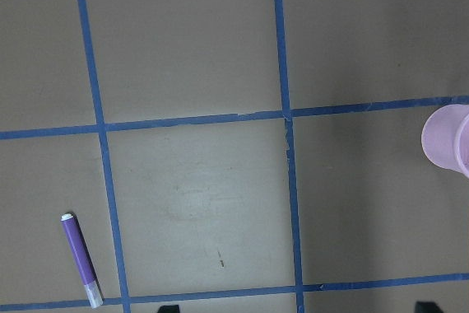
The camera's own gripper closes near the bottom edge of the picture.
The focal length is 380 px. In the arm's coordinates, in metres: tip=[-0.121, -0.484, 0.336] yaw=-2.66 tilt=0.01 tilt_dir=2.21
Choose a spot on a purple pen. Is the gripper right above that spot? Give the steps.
Purple pen: at (81, 259)
Going straight down, the gripper lands at: (276, 187)
Offset right in the image ≈ -0.263 m
Offset up in the image ≈ -0.091 m
Image right, in the arm's axes = (cos(yaw), sin(yaw)) = (cos(-2.66), sin(-2.66)) = (-0.886, -0.463)
Image up, in the arm's axes = (-sin(yaw), cos(yaw)) = (0.463, -0.886)
Move = offset right * image right + offset up * image up = -0.263 * (-0.886, -0.463) + (-0.091) * (0.463, -0.886) = (0.191, 0.202) m
New position = tip + move = (-0.121, -0.484) + (0.191, 0.202) = (0.070, -0.282) m
Length of the move = sqrt(0.191^2 + 0.202^2) = 0.278 m
Lined up (within 0.02 m)? 0.278 >= 0.02, so no
